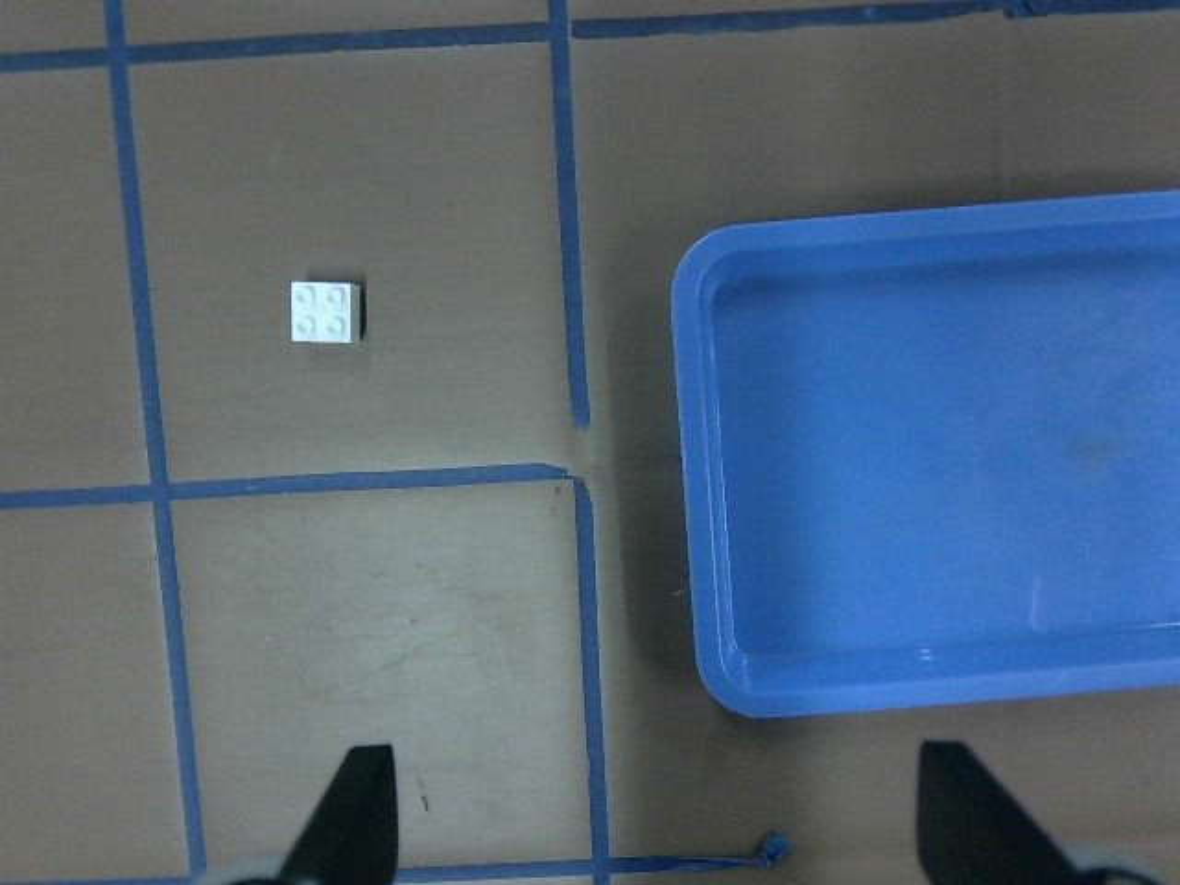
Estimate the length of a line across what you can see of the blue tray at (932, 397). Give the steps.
Physical span ≈ 26.3 cm
Edge pixels: (922, 211), (957, 700)
Apparent span = √((957 - 922)² + (700 - 211)²) = 490 px
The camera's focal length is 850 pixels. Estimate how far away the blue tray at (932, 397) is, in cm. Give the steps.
Distance = focal length · physical span / apparent span = 850 · 26.3 / 490 = 45.6 cm
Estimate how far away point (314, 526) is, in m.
0.49
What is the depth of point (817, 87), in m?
0.46
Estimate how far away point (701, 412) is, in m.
0.45
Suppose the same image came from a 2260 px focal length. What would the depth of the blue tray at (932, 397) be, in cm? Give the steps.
Distance = focal length · physical span / apparent span = 2260 · 26.3 / 490 = 121.3 cm
